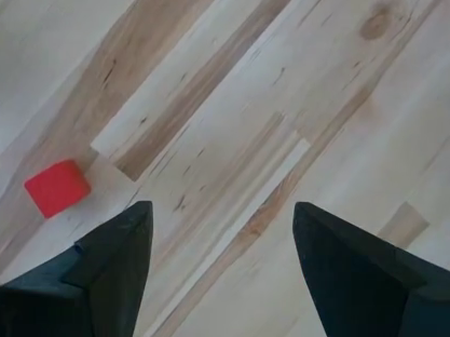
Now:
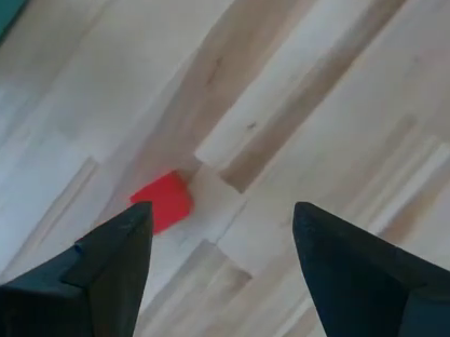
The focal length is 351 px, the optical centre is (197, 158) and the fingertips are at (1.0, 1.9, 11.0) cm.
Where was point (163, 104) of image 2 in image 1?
[61, 98]
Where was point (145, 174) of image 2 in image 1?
[43, 163]
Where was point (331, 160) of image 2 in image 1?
[214, 151]
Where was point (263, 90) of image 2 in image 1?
[155, 88]
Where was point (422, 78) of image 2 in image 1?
[288, 82]
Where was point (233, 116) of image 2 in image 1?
[127, 111]
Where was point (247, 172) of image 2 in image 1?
[140, 162]
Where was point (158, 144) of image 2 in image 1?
[56, 135]
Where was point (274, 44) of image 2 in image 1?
[166, 48]
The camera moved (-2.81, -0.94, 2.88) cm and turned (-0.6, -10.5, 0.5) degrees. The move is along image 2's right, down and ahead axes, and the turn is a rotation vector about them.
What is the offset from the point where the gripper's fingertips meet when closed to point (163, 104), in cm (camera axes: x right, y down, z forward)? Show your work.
In image 1: (61, 98)
Lens distortion: small
Without the rotation = (61, 98) rotated by (0.6, 10.5, -0.5) degrees = (130, 98)
Shift in x = 130 - 163 = -33 px
Pixels from centre = 130 - 197 = -67 px
Depth = (focal length × move right - pixels from centre × move ahead) / shift = (351 × (-2.81) - (-67) × 2.88) / (-33) = (-986.31 - (-192.96)) / (-33) = -793.35 / (-33) = 24.0 cm
Right of the camera = (x - centre x) × depth / focal length = (163 - 197) × 24.0 / 351 = -2.3 cm
Down from the camera = (y - centre y) × depth / focal length = (104 - 158) × 24.0 / 351 = -3.7 cm
Offset = (right, down, depth) - fingertips = (-2.3, -3.7, 24.0) - (1.0, 1.9, 11.0) = (-3.3, -5.6, 13.0) cm
Between the fingers? no
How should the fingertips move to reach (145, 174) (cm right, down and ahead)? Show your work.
In image 1: (43, 163)
Lens distortion: small
Without the rotation = (43, 163) rotated by (0.6, 10.5, -0.5) degrees = (115, 160)
Shift in x = 115 - 145 = -30 px
Pixels from centre = 115 - 197 = -82 px
Depth = (focal length × move right - pixels from centre × move ahead) / shift = (351 × (-2.81) - (-82) × 2.88) / (-30) = (-986.31 - (-236.16)) / (-30) = -750.15 / (-30) = 25.0 cm
Right of the camera = (x - centre x) × depth / focal length = (145 - 197) × 25.0 / 351 = -3.7 cm
Down from the camera = (y - centre y) × depth / focal length = (174 - 158) × 25.0 / 351 = 1.1 cm
Offset = (right, down, depth) - fingertips = (-3.7, 1.1, 25.0) - (1.0, 1.9, 11.0) = (-4.7, -0.8, 14.0) cm
Between the fingers? no
